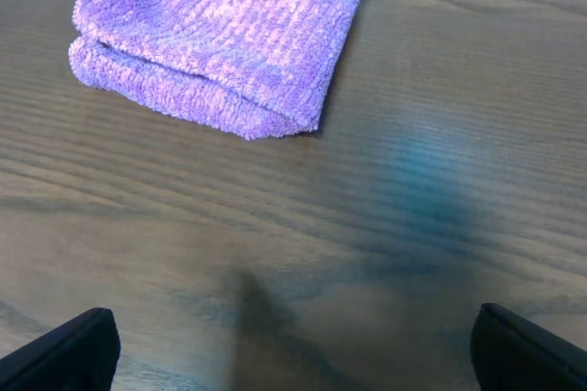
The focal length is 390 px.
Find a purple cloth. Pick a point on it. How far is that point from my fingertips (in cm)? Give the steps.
Where the fingertips would meet: pixel (283, 324), depth: about 9.5 cm
Purple cloth: pixel (215, 44), depth: about 21.3 cm
Forward = object depth - fingertip depth = 21.3 - 9.5 = 11.8 cm
Right of the fingertips: about -3.9 cm
Down from the fingertips: about -11.3 cm
Straight-line distance = sqrt(forward^2 + right^2 + down^2) = sqrt(11.8^2 + (-3.9)^2 + (-11.3)^2) = 16.8 cm
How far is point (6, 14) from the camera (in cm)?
27.5
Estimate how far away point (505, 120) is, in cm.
21.3
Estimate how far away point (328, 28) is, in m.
0.22
